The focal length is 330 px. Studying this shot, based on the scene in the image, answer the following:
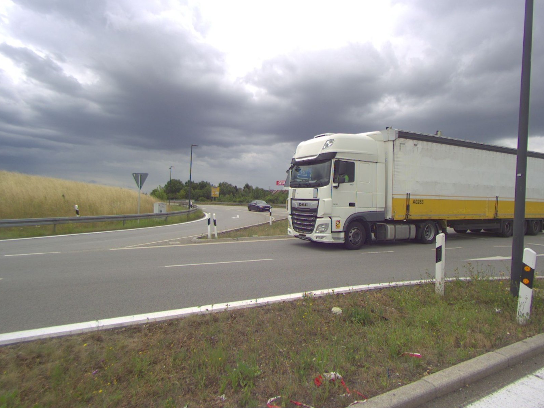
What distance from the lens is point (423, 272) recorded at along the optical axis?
7333 mm

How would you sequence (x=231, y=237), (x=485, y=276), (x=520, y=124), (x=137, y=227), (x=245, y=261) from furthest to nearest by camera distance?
(x=137, y=227), (x=231, y=237), (x=245, y=261), (x=485, y=276), (x=520, y=124)

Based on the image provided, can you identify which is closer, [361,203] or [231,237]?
[361,203]

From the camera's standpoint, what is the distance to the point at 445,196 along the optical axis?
44.7ft

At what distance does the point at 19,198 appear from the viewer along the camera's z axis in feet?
68.0

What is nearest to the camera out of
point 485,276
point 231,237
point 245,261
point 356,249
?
point 485,276

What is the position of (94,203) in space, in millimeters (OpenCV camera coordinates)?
(-12554, -59, 23362)

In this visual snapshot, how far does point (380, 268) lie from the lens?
7728mm

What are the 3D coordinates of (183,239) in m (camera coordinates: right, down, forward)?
(-3.33, 1.30, 12.58)

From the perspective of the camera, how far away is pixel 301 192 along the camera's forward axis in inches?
500

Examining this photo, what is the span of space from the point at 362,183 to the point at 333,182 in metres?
1.11

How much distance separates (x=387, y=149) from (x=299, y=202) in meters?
3.64

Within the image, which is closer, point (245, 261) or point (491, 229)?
point (245, 261)

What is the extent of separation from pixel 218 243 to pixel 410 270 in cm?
650

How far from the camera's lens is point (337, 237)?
11.1 m

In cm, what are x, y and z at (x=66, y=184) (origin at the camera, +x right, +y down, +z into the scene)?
(-1797, -163, 2892)

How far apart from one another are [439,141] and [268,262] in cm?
921

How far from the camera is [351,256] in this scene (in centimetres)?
932

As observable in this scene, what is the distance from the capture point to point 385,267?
788cm

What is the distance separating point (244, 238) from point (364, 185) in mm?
4935

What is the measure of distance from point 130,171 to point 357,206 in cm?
1604

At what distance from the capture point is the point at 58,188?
1007 inches

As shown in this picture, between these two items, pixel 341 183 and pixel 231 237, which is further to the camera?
pixel 231 237
